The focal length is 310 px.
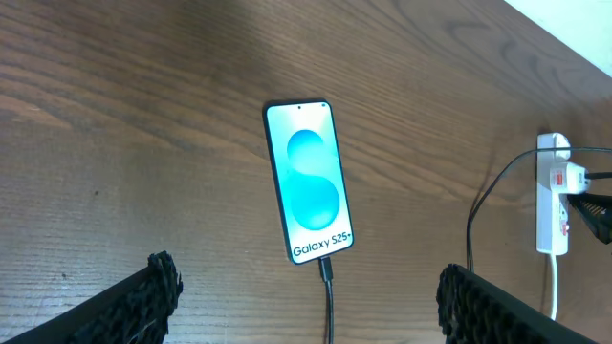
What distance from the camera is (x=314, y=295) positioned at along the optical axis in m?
0.318

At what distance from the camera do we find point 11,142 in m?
0.213

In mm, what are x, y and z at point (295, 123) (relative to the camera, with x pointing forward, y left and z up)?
(308, 14, 48)

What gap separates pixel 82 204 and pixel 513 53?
2.119 feet

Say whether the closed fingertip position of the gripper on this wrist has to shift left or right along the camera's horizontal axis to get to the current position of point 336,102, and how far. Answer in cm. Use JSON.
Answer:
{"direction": "right", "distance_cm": 3.1}

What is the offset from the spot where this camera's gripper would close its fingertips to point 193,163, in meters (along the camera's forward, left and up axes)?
(0.174, 0.099, 0.041)

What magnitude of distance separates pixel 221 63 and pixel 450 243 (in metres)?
0.364

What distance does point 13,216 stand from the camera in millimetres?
211

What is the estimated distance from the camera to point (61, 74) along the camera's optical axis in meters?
0.228

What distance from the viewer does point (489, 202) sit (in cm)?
47.0

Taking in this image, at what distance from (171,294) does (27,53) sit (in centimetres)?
23.4

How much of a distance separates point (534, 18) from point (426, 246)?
489 millimetres

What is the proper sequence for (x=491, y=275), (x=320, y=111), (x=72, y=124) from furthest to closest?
(x=491, y=275), (x=320, y=111), (x=72, y=124)

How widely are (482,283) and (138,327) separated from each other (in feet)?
0.294

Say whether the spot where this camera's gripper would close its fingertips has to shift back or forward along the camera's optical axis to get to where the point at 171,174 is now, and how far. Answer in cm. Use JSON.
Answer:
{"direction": "forward", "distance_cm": 16.5}

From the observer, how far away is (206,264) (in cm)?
27.0

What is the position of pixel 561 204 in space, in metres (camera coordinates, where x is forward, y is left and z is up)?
(0.523, -0.430, -0.054)

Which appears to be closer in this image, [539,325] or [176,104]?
[539,325]

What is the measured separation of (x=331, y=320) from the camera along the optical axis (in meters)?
0.321

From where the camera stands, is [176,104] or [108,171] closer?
[108,171]

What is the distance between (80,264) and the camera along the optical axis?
0.746ft

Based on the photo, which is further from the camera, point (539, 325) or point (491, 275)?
point (491, 275)

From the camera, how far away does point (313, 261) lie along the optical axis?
320mm

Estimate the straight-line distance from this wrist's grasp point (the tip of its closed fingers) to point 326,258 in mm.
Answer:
234

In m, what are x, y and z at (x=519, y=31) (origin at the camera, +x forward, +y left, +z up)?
(0.547, -0.376, 0.252)

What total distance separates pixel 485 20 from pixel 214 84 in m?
0.458

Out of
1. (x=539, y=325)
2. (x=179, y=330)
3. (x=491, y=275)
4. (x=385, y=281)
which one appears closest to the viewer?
(x=539, y=325)
